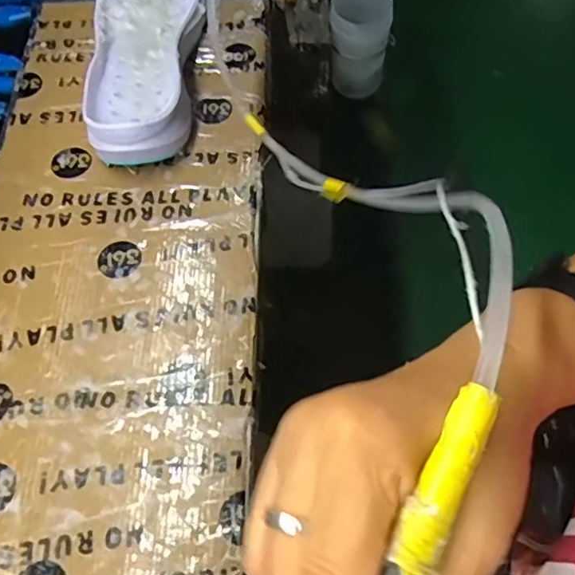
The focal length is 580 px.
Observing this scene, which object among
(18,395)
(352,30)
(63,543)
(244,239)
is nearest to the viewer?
(63,543)

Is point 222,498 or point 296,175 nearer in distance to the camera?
point 222,498

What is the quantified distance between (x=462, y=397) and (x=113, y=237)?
1.288 feet

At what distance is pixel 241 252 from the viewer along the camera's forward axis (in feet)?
1.569

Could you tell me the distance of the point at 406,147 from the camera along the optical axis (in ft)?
3.085

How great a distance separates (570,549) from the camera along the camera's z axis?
21.2cm

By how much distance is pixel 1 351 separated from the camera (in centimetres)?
45.1

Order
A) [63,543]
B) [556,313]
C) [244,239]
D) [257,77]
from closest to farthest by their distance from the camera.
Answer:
[556,313], [63,543], [244,239], [257,77]

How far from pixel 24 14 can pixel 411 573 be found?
2.380ft

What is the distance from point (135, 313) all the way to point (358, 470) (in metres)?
0.339

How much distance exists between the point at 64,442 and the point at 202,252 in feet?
0.559

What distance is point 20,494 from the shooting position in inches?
16.04

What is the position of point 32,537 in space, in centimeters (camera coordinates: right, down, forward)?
(-16.5, 16.1, 39.6)

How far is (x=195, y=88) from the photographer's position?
556mm

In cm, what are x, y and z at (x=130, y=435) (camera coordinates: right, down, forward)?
(-10.9, 10.3, 42.0)

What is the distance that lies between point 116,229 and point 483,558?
0.406 m

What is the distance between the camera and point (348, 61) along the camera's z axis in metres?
0.713

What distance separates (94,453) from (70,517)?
0.041 meters

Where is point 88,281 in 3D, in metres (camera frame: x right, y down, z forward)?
(-0.157, -0.005, 0.473)

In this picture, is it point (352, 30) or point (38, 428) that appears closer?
point (38, 428)

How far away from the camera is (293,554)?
15.9 centimetres

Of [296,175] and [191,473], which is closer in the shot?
[191,473]

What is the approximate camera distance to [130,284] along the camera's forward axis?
47.0 centimetres
